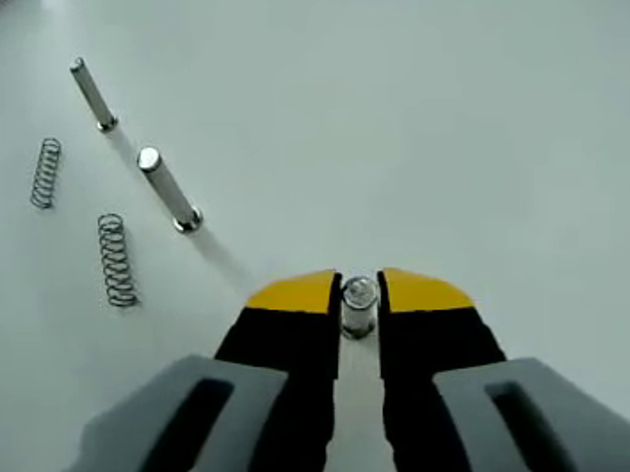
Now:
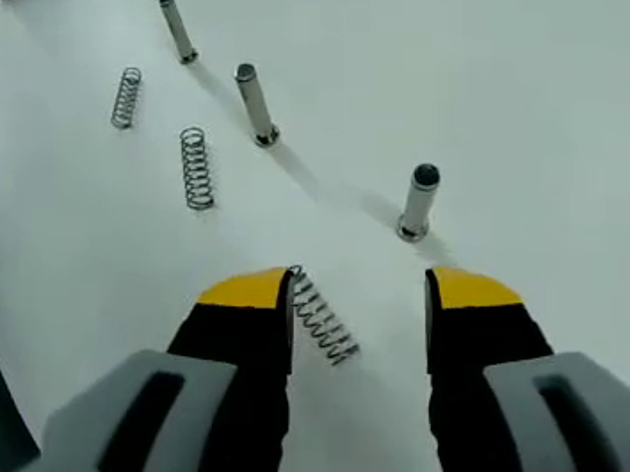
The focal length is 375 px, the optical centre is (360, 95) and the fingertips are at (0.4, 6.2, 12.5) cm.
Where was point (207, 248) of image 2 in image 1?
[131, 346]
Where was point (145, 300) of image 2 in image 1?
[77, 390]
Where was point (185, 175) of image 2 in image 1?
[106, 267]
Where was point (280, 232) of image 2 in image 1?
[206, 325]
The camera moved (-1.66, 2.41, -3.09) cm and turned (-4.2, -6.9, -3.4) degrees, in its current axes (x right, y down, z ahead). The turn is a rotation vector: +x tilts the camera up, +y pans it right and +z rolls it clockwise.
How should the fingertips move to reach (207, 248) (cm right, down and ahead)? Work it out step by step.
Match in image 1: (131, 346)
Lens distortion: too large to triangulate
Estimated depth: about 17.8 cm
Right of the camera: about -8.2 cm
Down from the camera: about 8.2 cm
From the fingertips = (right, down, depth) - fingertips = (-8.2, 8.2, 17.8) - (0.4, 6.2, 12.5) = (-8.6, 2.0, 5.3) cm
If I closed now, would that point be between the fingertips? no
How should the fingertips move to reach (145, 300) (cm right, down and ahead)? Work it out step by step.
Match in image 1: (77, 390)
Lens distortion: too large to triangulate
Estimated depth: about 15.4 cm
Right of the camera: about -11.5 cm
Down from the camera: about 10.9 cm
From the fingertips = (right, down, depth) - fingertips = (-11.5, 10.9, 15.4) - (0.4, 6.2, 12.5) = (-11.9, 4.7, 2.9) cm
If I closed now, would that point be between the fingertips? no
